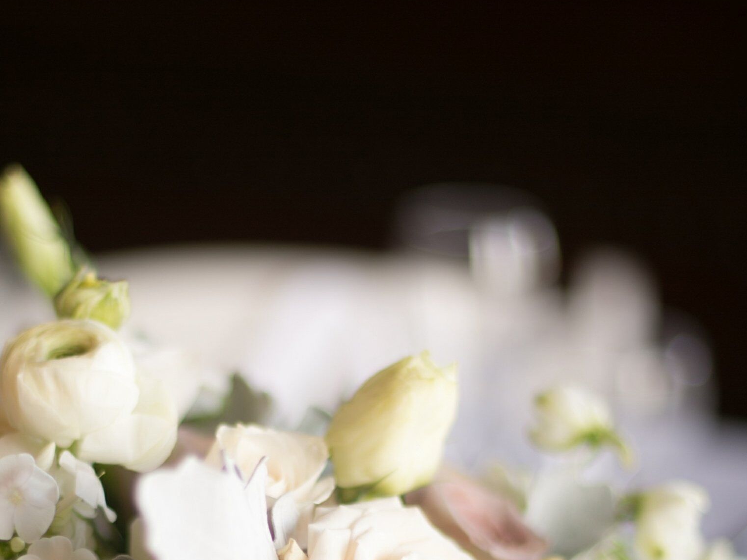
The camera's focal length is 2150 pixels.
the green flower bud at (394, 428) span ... 1.8 inches.
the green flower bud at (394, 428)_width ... 1.2 inches.
